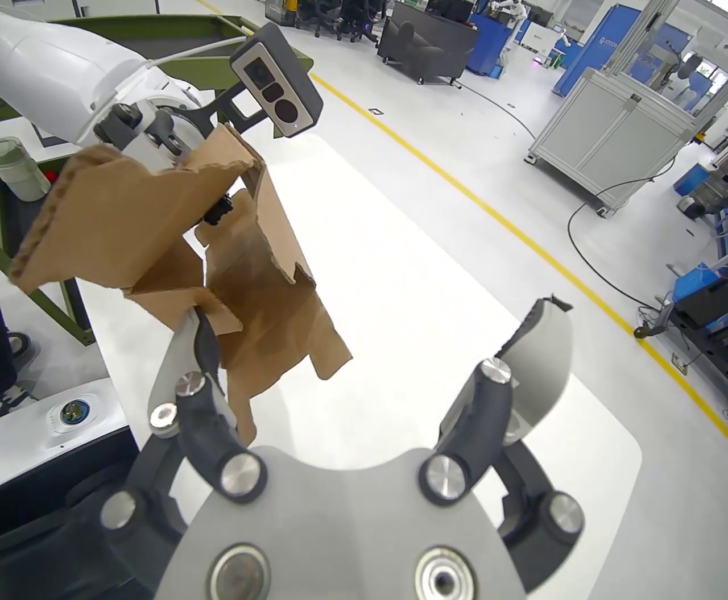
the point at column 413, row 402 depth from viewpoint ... 396 mm.
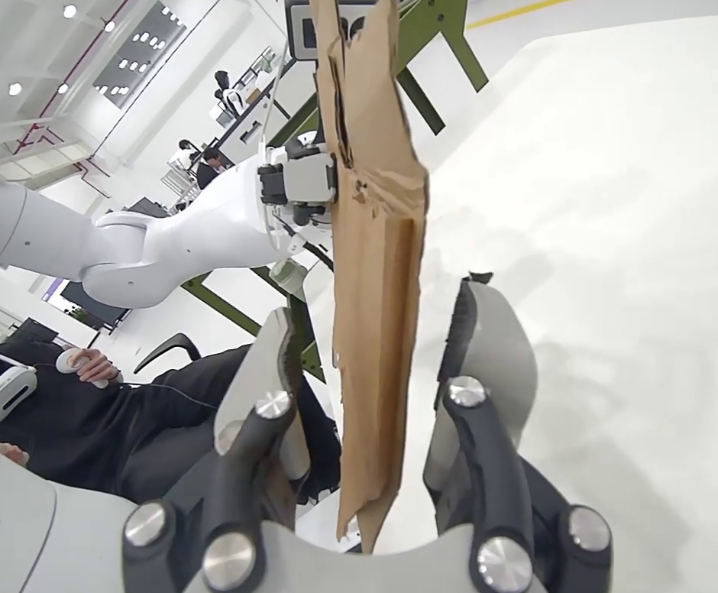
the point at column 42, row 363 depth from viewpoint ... 907 mm.
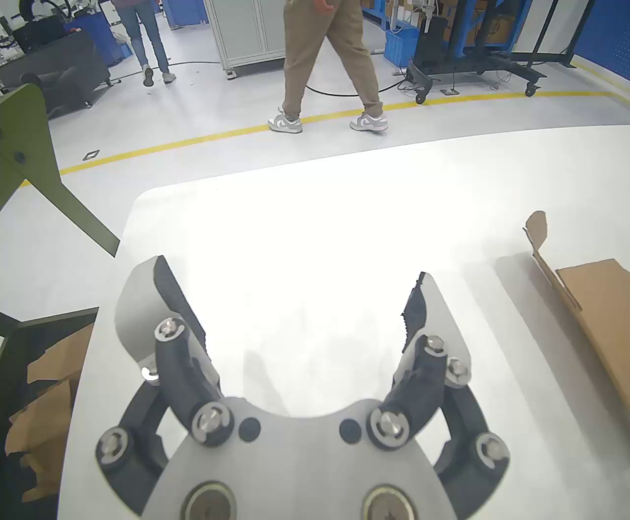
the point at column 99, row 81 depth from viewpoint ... 2748 mm.
